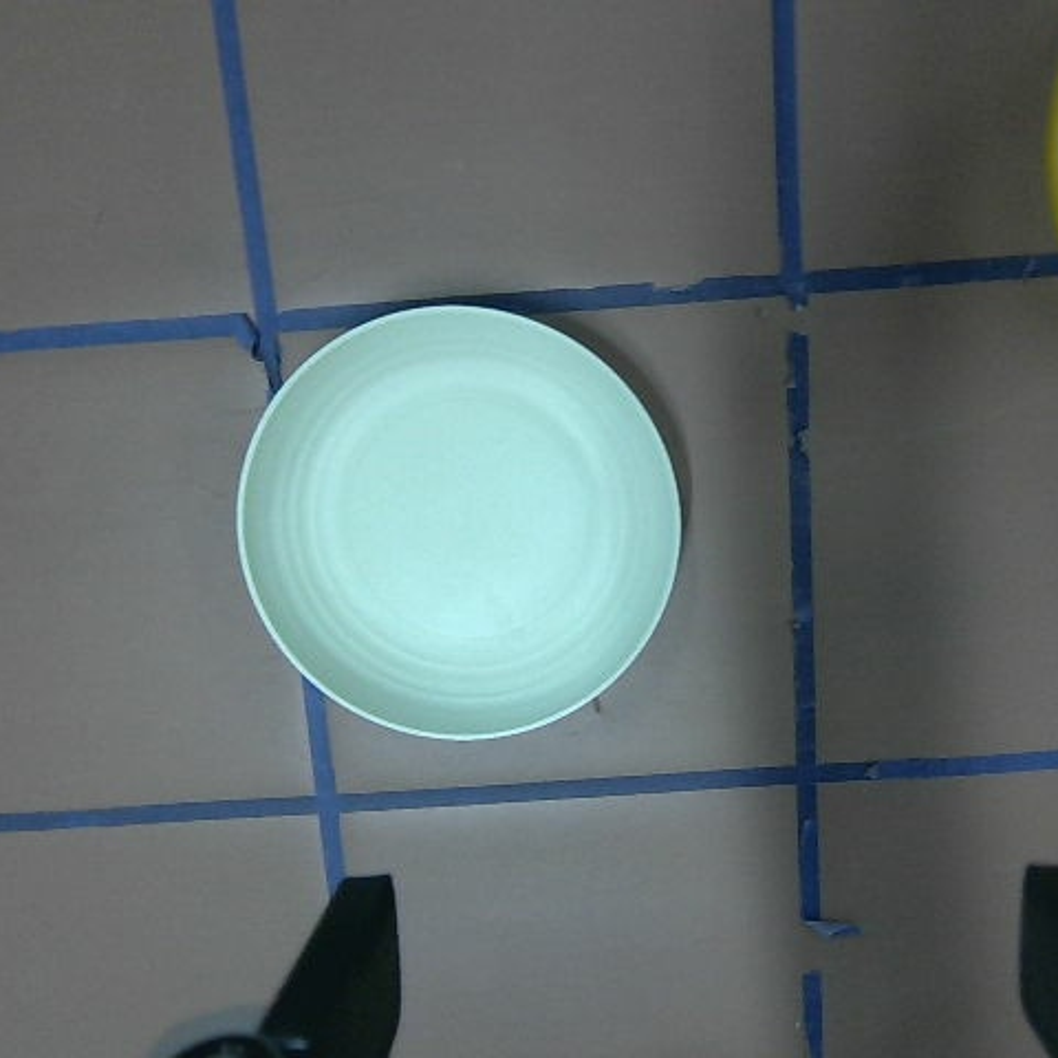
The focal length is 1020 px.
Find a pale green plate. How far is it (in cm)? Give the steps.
Pixel: (457, 519)
Edges: (239, 522), (679, 522)
Size in the image = 679 - 239 = 440 px
Actual size ~ 20.0 cm
Distance from the camera = focal length * actual size / size in the image = 1020 * 20.0 / 440 = 46.4 cm
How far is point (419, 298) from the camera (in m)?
0.47
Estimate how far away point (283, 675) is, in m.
0.50
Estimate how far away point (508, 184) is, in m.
0.46
